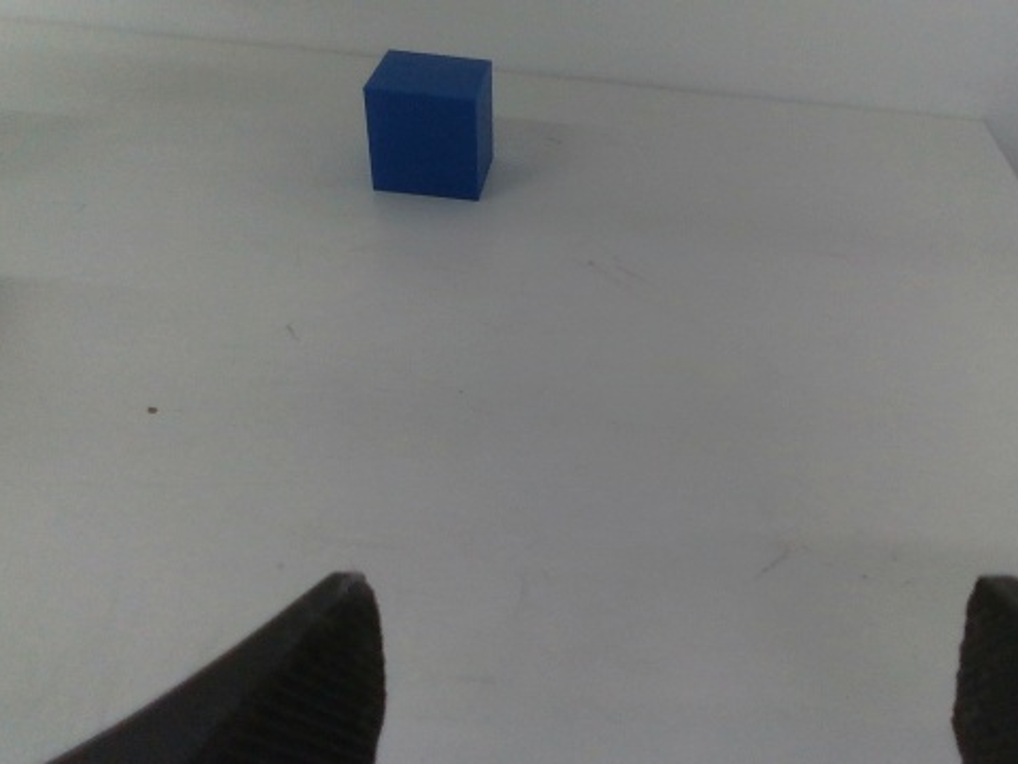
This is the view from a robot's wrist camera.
Planning a pinch grasp on the blue cube: how wide is it?
~5.8 centimetres
